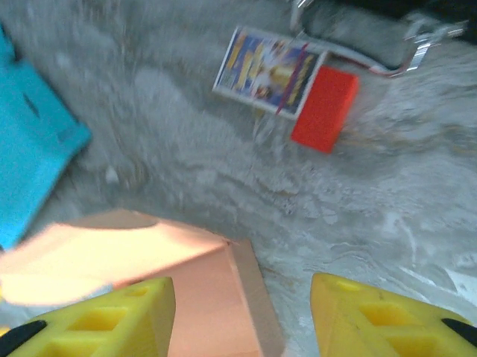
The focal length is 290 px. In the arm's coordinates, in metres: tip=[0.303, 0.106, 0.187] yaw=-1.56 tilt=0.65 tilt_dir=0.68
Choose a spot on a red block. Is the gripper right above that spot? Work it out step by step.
Red block: pixel (322, 118)
Spot straight below the gripper: (327, 229)
Error right in the image: about 0.004 m
Error up in the image: about 0.087 m
Image right, in the arm's axes = (cos(yaw), sin(yaw)) = (cos(-1.56), sin(-1.56)) = (0.011, -1.000)
Image up, in the arm's axes = (-sin(yaw), cos(yaw)) = (1.000, 0.011)
Move = error right * image right + error up * image up = 0.004 * (0.011, -1.000) + 0.087 * (1.000, 0.011) = (0.087, -0.003) m
New position = tip + move = (0.303, 0.106) + (0.087, -0.003) = (0.390, 0.103) m
Length of the move = sqrt(0.087^2 + (-0.003)^2) = 0.087 m
Lined up (within 0.02 m)? 0.087 >= 0.02, so no
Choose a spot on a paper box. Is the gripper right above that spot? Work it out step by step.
Paper box: pixel (226, 317)
Spot straight below the gripper: (327, 229)
Error right in the image: about -0.100 m
Error up in the image: about -0.091 m
Image right, in the arm's axes = (cos(yaw), sin(yaw)) = (cos(-1.56), sin(-1.56)) = (0.011, -1.000)
Image up, in the arm's axes = (-sin(yaw), cos(yaw)) = (1.000, 0.011)
Move = error right * image right + error up * image up = -0.100 * (0.011, -1.000) + (-0.091) * (1.000, 0.011) = (-0.092, 0.099) m
New position = tip + move = (0.303, 0.106) + (-0.092, 0.099) = (0.211, 0.205) m
Length of the move = sqrt((-0.092)^2 + 0.099^2) = 0.135 m
Lined up (within 0.02 m)? 0.135 >= 0.02, so no
